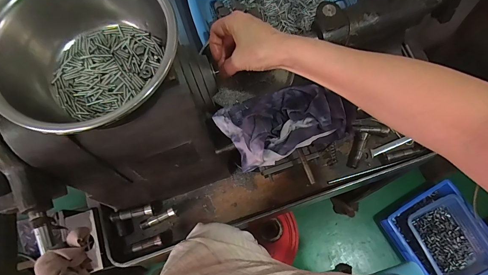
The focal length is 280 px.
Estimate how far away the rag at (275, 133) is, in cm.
36.3
